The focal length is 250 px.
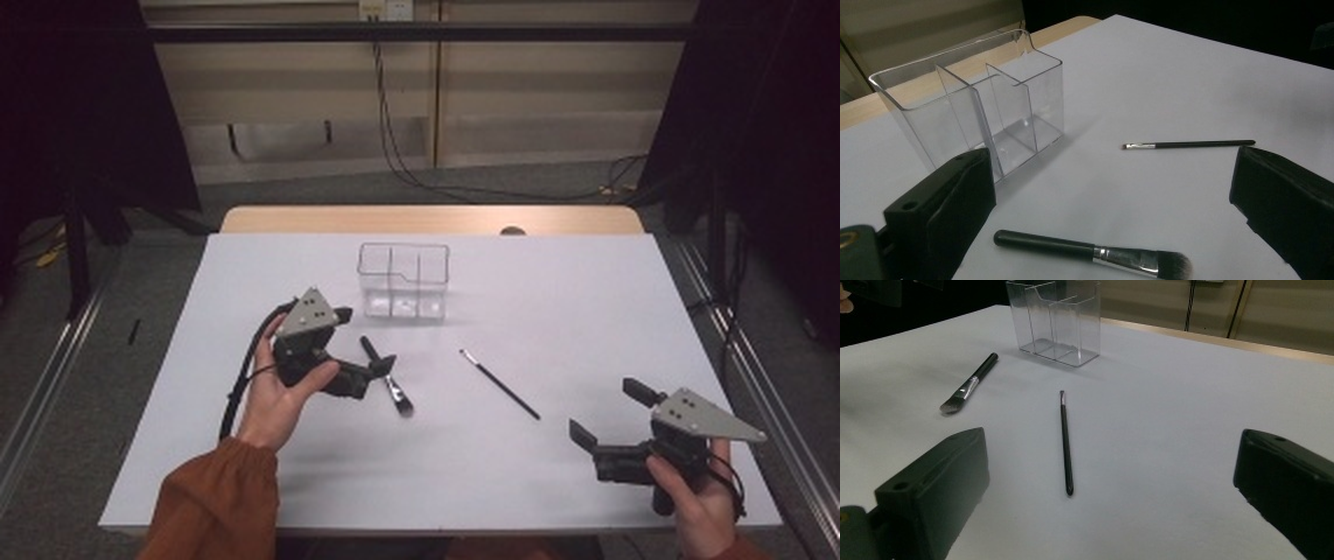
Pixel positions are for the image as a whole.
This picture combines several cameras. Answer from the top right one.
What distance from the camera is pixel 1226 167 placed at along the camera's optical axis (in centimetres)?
25.4

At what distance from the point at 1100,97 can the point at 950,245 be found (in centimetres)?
28.9

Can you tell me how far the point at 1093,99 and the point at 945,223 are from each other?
0.281 meters

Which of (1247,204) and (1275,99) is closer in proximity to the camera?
(1247,204)

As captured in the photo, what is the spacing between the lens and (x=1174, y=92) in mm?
351

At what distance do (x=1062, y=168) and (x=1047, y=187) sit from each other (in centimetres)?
2.6

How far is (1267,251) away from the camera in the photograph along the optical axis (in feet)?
0.633

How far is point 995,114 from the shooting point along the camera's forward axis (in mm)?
191

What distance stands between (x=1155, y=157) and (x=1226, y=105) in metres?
0.150

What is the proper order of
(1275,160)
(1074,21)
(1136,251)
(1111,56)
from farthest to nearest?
(1074,21) > (1111,56) > (1136,251) > (1275,160)

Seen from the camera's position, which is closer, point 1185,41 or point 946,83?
point 946,83

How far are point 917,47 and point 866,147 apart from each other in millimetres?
1277

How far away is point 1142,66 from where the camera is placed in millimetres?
402

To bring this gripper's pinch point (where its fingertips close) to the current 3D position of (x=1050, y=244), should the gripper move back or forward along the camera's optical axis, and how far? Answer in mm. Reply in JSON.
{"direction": "forward", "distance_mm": 68}

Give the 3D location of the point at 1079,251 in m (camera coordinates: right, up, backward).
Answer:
(-0.006, -0.079, -0.179)

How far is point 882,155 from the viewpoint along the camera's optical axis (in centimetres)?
24.8

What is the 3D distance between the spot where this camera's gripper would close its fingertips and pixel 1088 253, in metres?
0.098

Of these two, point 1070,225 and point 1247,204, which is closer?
point 1247,204

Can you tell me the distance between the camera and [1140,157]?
259 mm

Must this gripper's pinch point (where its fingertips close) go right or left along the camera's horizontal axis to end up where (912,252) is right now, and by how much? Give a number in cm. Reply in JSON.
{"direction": "left", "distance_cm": 5.0}

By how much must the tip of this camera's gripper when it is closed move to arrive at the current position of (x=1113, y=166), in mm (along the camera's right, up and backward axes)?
(16, -18, -136)

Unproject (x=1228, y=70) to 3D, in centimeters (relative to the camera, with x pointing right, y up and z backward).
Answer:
(22.5, 11.1, -40.1)

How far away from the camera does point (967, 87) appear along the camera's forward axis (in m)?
0.162

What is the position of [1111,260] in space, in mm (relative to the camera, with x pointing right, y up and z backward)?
(16, -85, -177)

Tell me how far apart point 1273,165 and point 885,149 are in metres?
0.315

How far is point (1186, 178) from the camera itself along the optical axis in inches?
9.52

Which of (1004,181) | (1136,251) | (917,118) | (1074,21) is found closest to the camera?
(917,118)
